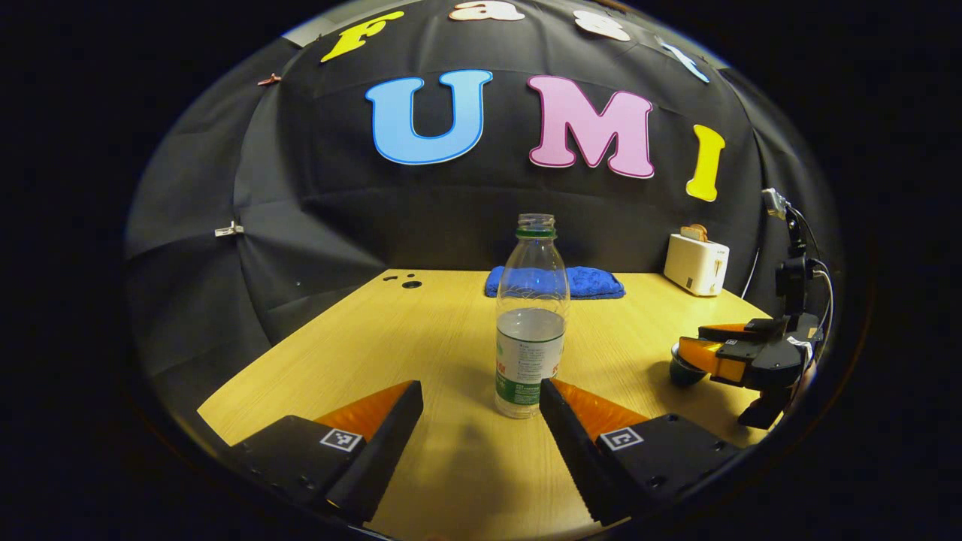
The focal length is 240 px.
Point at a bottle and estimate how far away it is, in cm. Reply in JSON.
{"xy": [532, 286], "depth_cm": 15.3}
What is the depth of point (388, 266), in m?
0.606
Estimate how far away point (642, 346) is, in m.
0.294
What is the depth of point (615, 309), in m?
0.411
